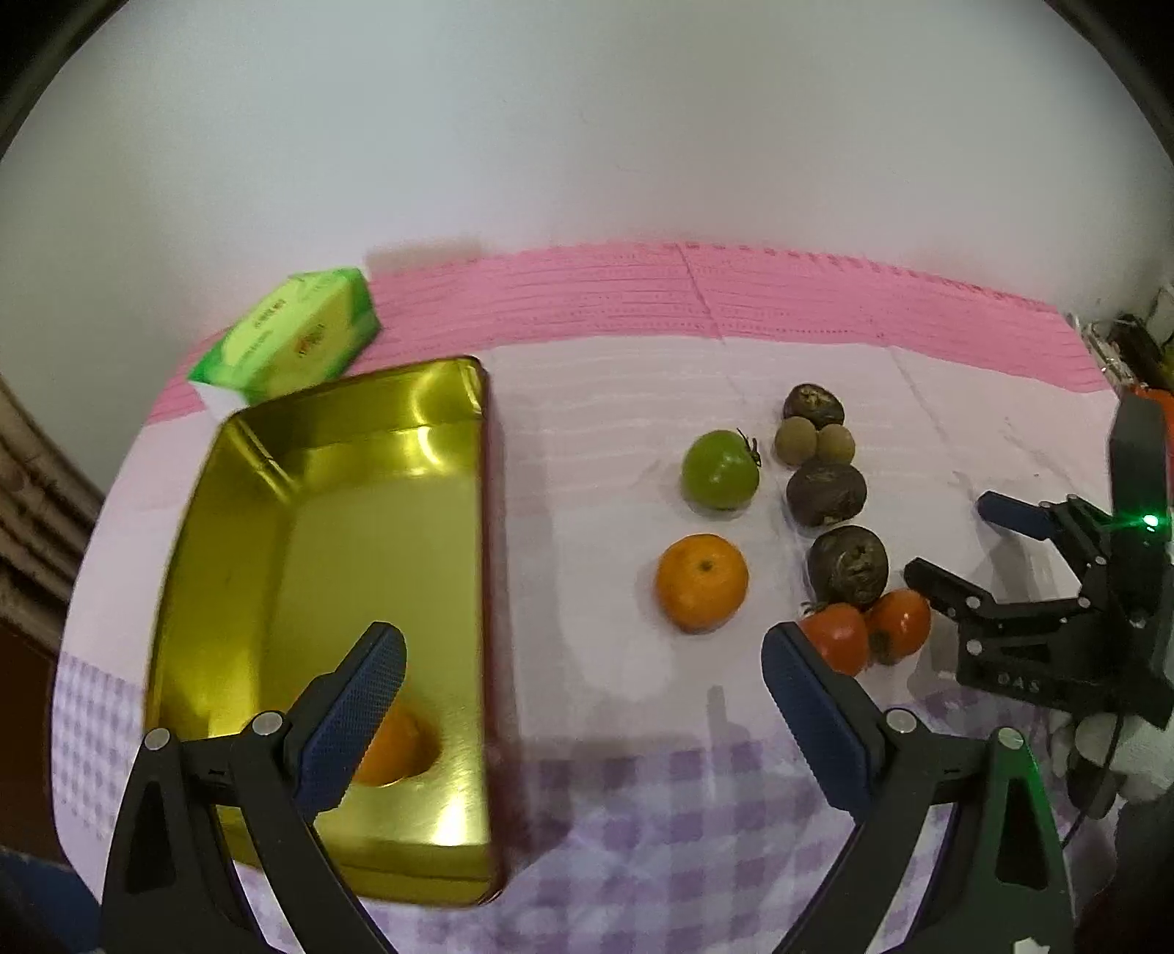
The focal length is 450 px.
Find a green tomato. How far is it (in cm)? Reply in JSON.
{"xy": [720, 470], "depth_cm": 19.5}
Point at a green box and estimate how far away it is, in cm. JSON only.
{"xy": [293, 338], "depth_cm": 24.2}
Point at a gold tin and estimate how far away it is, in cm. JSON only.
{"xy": [219, 514], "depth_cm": 20.2}
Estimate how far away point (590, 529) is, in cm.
21.5
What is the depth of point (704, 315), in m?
0.305
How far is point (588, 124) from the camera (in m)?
0.275
